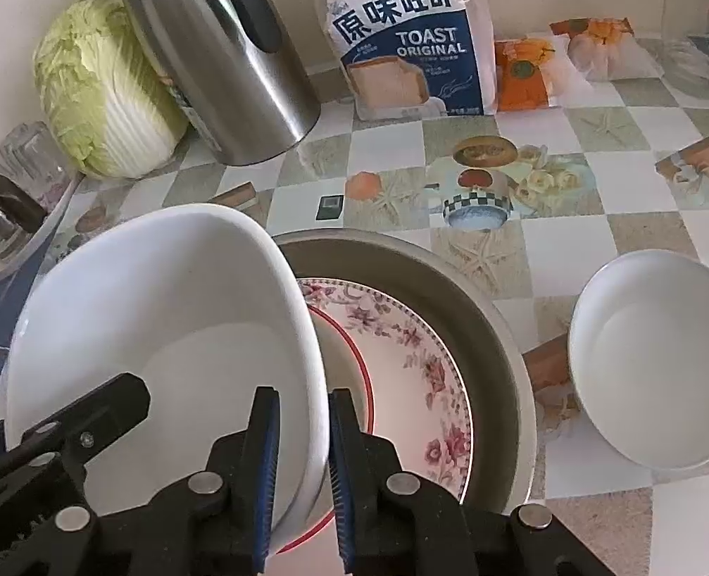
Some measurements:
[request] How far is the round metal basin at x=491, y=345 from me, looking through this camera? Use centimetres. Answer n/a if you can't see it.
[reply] Roughly 19.5 centimeters
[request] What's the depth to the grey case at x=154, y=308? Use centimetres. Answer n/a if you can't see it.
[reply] n/a
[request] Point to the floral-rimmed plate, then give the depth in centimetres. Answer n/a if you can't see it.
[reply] x=428, y=374, 20.7 centimeters
